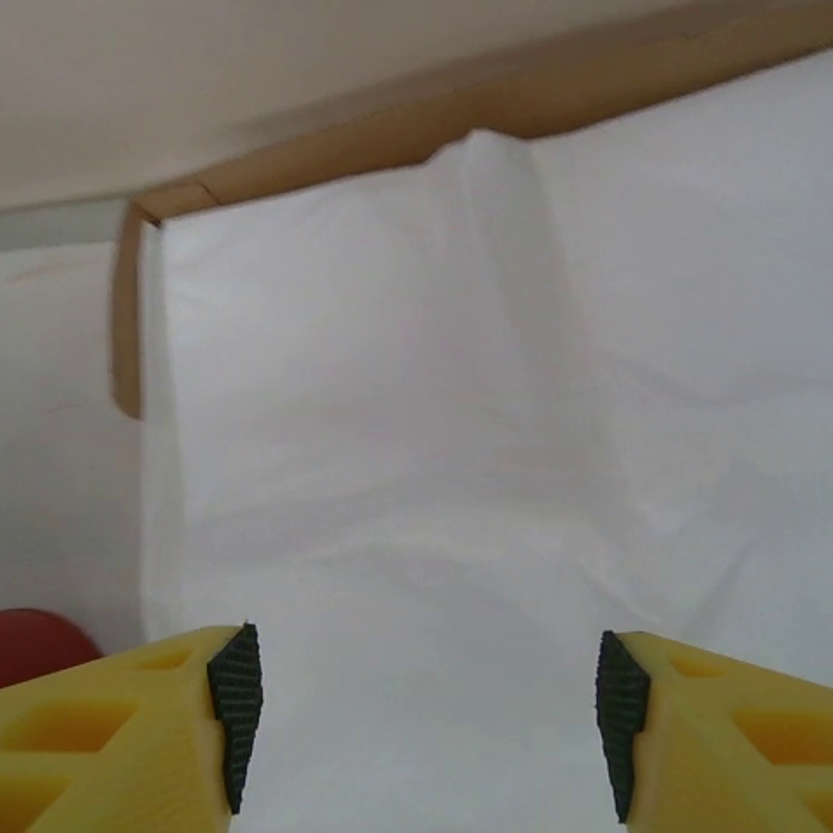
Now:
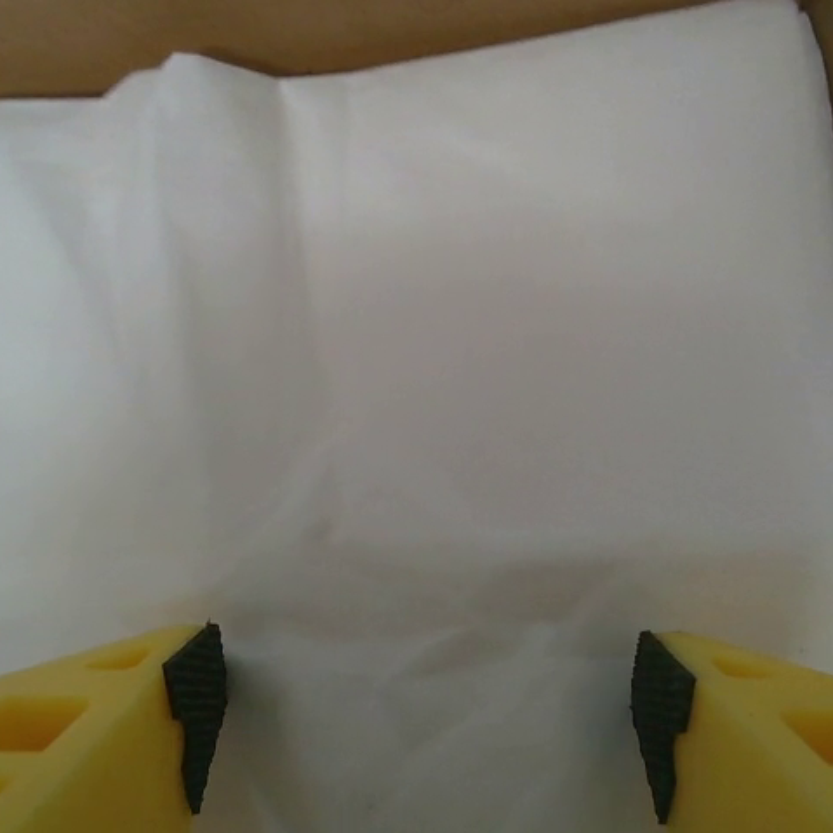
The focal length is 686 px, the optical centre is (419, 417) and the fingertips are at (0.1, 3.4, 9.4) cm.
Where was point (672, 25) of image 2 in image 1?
[791, 72]
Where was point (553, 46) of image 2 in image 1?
[712, 96]
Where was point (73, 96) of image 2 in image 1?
[407, 165]
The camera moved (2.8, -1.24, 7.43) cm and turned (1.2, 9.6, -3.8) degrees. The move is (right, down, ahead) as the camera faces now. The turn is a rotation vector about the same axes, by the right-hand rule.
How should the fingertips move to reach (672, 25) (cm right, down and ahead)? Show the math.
Same point in image 1: (791, 72)
Lens distortion: small
Without the rotation = (791, 72) rotated by (-1.2, -9.6, 3.8) degrees = (670, 134)
Disparity in y = 134 − 25 = 109 px
Pixels from centre = 134 − 417 = -283 px
Depth = (focal length × move down − pixels from centre × move ahead) ÷ disparity = (686 × (-1.24) − (-283) × 7.43) ÷ 109 = (-850.64 − (-2102.69)) ÷ 109 = 1252.05 ÷ 109 = 11.5 cm
Right of the camera = (x − centre x) × depth ÷ focal length = (672 − 419) × 11.5 ÷ 686 = 4.2 cm
Down from the camera = (y − centre y) × depth ÷ focal length = (25 − 417) × 11.5 ÷ 686 = -6.6 cm
Offset = (right, down, depth) − fingertips = (4.2, -6.6, 11.5) − (0.1, 3.4, 9.4) = (4.1, -10.0, 2.1) cm
Between the fingers? no
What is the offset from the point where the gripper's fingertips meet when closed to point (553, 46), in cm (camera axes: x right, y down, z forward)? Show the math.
Same point in image 1: (712, 96)
Lens distortion: small
Without the rotation = (712, 96) rotated by (-1.2, -9.6, 3.8) degrees = (601, 146)
Disparity in y = 146 − 46 = 100 px
Pixels from centre = 146 − 417 = -271 px
Depth = (focal length × move down − pixels from centre × move ahead) ÷ disparity = (686 × (-1.24) − (-271) × 7.43) ÷ 100 = (-850.64 − (-2013.53)) ÷ 100 = 1162.89 ÷ 100 = 11.6 cm
Right of the camera = (x − centre x) × depth ÷ focal length = (553 − 419) × 11.6 ÷ 686 = 2.3 cm
Down from the camera = (y − centre y) × depth ÷ focal length = (46 − 417) × 11.6 ÷ 686 = -6.3 cm
Offset = (right, down, depth) − fingertips = (2.3, -6.3, 11.6) − (0.1, 3.4, 9.4) = (2.2, -9.7, 2.2) cm
Between the fingers? no
